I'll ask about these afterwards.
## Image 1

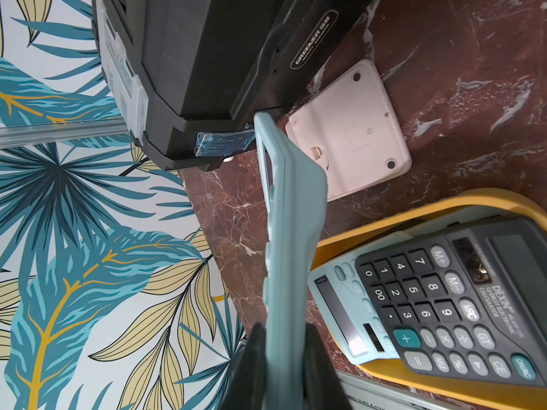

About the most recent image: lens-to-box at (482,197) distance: 15.0 cm.
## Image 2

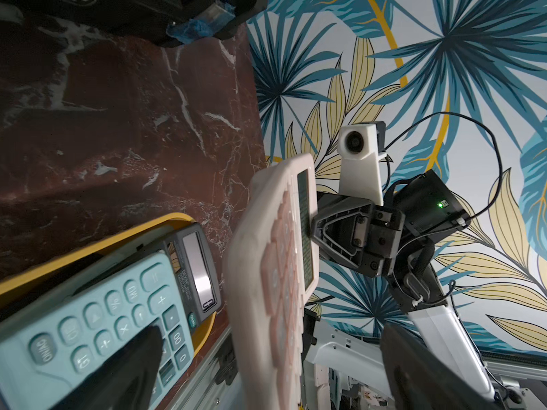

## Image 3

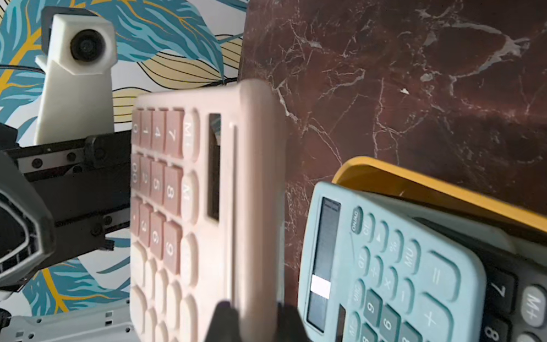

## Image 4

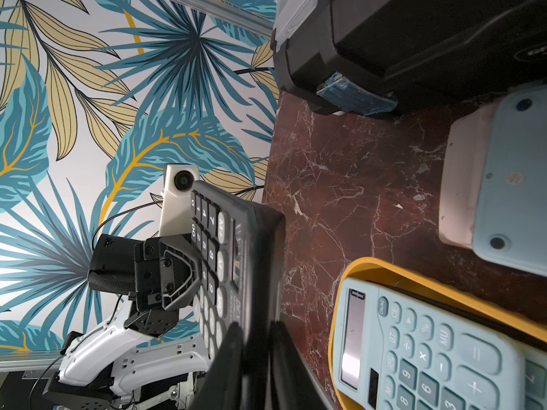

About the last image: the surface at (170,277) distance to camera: 21.3 cm.
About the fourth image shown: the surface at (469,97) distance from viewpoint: 25.2 cm.
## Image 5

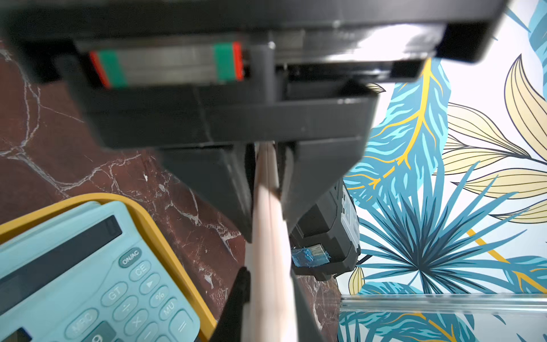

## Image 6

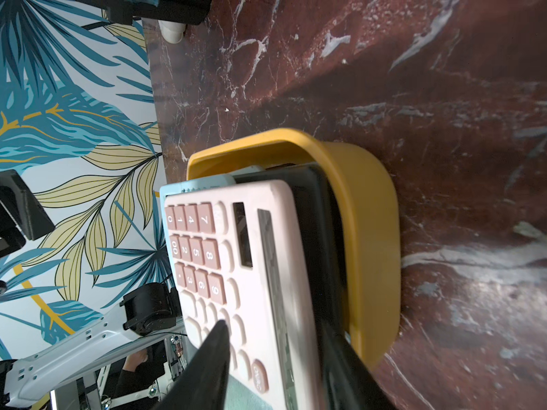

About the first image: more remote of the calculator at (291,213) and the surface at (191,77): The surface at (191,77).
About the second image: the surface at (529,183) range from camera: 51.8 cm.
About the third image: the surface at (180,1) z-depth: 72.7 cm.
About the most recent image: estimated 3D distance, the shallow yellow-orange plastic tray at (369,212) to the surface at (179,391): 9.3 cm.
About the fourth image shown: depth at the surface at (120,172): 62.0 cm.
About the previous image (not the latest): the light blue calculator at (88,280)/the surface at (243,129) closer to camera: The surface at (243,129).
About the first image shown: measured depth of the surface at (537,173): 17.1 cm.
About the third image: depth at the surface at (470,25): 28.6 cm.
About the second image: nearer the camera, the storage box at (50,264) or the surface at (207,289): The storage box at (50,264).
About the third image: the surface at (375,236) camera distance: 25.5 cm.
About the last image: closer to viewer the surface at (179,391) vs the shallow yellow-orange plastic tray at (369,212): The surface at (179,391).
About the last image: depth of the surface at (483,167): 11.0 cm.
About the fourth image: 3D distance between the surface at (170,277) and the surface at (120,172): 55.0 cm.
